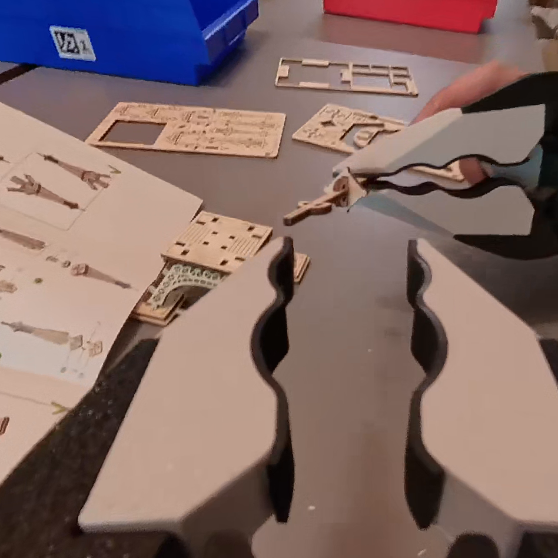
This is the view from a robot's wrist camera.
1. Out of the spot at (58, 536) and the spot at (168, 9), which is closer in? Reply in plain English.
In this photo, of the spot at (58, 536) and the spot at (168, 9), the one closer to the camera is the spot at (58, 536).
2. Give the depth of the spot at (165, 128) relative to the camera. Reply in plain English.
Along the camera's viewing axis, the spot at (165, 128) is 46.6 cm out.
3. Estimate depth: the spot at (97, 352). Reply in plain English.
The distance between the lens and the spot at (97, 352) is 26.2 cm.
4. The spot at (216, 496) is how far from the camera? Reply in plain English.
Measured from the camera, the spot at (216, 496) is 6.7 cm away.
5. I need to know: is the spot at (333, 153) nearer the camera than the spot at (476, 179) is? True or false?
false
